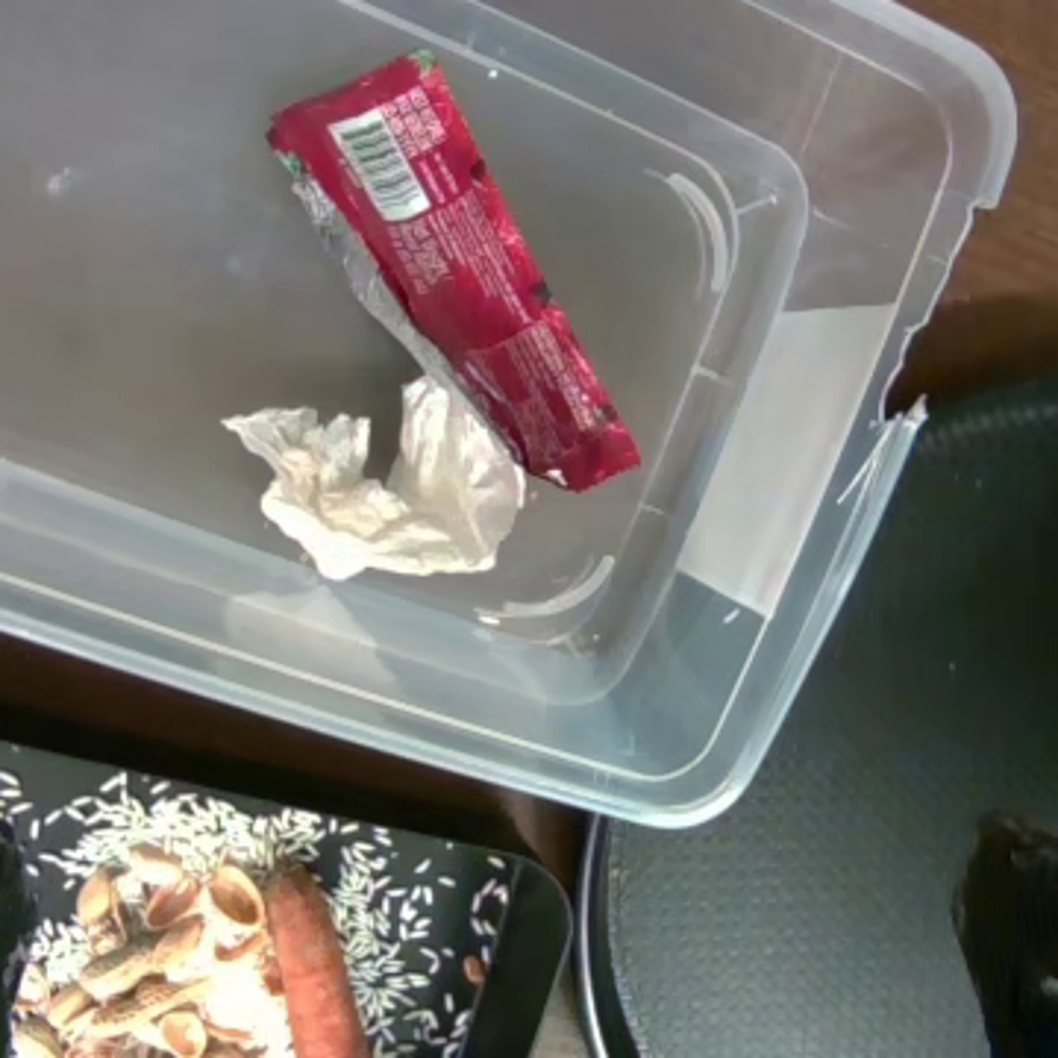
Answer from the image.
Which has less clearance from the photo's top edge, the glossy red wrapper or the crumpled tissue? The glossy red wrapper.
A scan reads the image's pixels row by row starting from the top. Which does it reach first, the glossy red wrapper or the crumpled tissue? The glossy red wrapper.
